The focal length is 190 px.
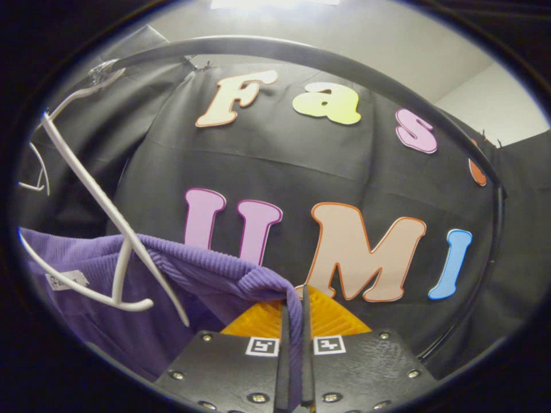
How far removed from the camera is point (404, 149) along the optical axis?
19.68 inches

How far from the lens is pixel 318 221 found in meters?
0.432

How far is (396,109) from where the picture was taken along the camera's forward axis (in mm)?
556

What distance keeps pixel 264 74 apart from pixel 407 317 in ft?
4.087

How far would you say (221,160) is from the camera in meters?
0.517

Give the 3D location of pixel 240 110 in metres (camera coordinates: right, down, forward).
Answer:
(-0.132, -0.384, 0.568)

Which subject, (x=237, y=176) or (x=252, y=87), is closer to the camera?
(x=237, y=176)

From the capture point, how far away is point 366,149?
1.605 ft

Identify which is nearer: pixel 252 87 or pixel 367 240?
pixel 367 240

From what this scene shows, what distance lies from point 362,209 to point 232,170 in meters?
0.376

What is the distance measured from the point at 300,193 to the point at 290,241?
0.140m

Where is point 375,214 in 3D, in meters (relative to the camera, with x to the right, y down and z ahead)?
(0.268, 0.024, 0.441)

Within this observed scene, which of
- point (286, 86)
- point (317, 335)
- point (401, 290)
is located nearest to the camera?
point (317, 335)

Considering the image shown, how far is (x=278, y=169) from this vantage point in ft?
1.580

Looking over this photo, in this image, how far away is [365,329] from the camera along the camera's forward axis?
70 millimetres

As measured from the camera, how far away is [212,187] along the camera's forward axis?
19.84 inches

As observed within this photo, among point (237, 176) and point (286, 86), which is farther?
point (286, 86)

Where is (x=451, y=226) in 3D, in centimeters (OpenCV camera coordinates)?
(61.6, 7.6, 42.0)

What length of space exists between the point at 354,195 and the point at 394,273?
0.945ft

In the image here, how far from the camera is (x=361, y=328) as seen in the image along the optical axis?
0.233ft

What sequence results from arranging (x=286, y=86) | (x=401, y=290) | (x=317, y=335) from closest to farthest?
(x=317, y=335) → (x=401, y=290) → (x=286, y=86)

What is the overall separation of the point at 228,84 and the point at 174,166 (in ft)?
1.583

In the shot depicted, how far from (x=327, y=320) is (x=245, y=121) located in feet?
2.049
